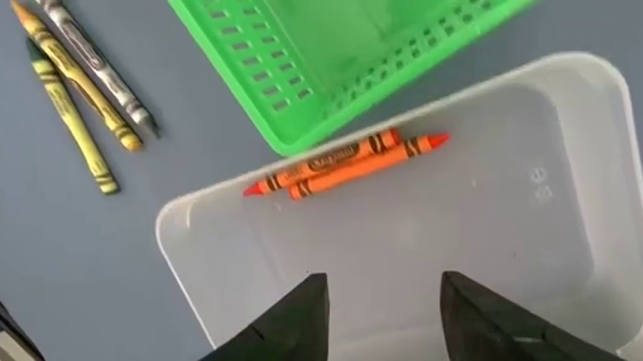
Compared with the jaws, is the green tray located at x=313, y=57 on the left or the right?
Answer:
left
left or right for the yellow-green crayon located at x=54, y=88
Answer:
left
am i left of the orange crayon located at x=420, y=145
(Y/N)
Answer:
Y
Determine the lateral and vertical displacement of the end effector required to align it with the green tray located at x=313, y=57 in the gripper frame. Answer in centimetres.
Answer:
left: 2.7 centimetres, then up: 6.3 centimetres
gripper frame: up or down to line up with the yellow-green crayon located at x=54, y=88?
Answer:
up
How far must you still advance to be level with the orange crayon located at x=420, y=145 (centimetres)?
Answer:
about 10.2 centimetres
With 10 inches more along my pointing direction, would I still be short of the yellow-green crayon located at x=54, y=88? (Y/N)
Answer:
N
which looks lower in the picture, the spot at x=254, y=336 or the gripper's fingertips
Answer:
the spot at x=254, y=336
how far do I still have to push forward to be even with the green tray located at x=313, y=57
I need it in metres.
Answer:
about 0.116 metres
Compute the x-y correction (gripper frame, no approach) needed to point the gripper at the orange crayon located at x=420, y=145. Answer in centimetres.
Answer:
right: 2.4 centimetres, then up: 2.3 centimetres
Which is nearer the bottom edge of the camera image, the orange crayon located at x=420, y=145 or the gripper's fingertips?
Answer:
the gripper's fingertips
